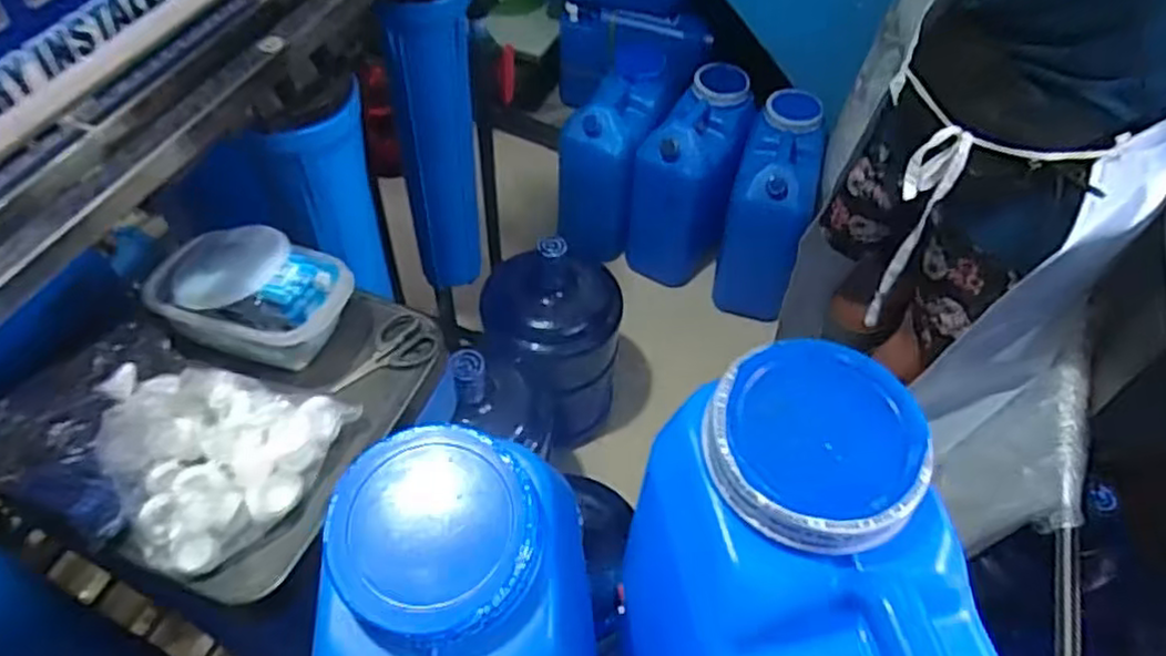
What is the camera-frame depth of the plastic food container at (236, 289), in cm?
72.5
